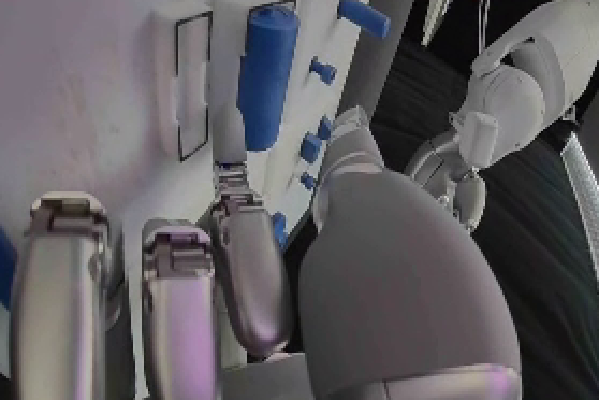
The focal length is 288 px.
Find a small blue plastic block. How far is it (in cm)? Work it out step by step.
Location: (267, 76)
Edge pixels: (241, 71), (288, 78)
Span in the image = √((288 − 241)² + (78 − 71)²) = 48 px
Actual span ≈ 2.2 cm
Depth = focal length × actual span / span in the image = 288 × 2.2 / 48 = 13.2 cm
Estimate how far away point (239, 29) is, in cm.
11.1
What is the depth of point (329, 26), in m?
0.211
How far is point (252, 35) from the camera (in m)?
0.115
